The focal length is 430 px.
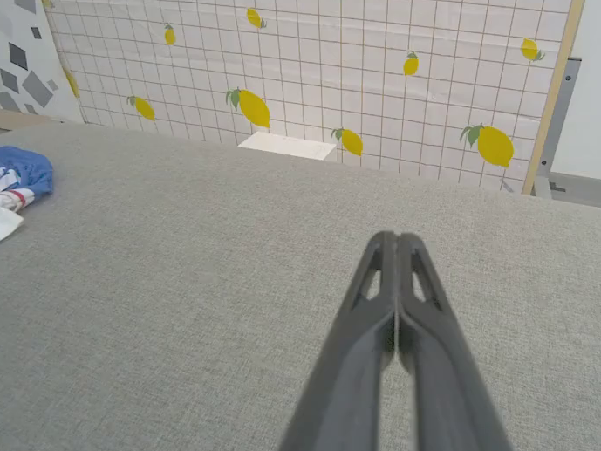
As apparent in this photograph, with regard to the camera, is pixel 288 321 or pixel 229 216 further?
pixel 229 216

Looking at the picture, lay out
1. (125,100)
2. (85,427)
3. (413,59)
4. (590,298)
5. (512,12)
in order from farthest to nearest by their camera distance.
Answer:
(125,100), (413,59), (512,12), (590,298), (85,427)

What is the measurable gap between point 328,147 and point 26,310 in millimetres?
781

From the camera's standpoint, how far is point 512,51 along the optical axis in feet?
2.503

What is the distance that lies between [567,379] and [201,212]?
325 mm

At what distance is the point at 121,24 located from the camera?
1.109m

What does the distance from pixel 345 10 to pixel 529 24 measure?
365 millimetres

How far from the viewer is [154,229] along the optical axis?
40.0 centimetres

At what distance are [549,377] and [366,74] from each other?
0.792 meters

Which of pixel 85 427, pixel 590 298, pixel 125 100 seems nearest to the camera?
pixel 85 427

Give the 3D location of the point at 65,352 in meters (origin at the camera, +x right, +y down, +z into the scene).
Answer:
(-0.145, 0.080, 0.303)

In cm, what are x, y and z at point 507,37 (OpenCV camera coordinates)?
(39.3, -36.3, 75.3)

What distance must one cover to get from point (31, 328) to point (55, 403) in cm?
6.7

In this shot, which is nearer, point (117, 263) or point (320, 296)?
point (320, 296)

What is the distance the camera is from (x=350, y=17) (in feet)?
2.837

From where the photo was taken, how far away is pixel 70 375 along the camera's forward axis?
28.9 cm

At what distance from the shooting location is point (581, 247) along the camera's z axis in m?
0.348

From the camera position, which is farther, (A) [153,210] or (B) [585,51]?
(B) [585,51]

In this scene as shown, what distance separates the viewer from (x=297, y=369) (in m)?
0.273

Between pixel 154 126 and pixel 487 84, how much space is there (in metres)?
0.878

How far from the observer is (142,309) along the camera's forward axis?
0.325m

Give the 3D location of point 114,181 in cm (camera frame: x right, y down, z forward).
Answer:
(-18.6, -4.5, 47.6)

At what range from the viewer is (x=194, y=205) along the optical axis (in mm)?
429
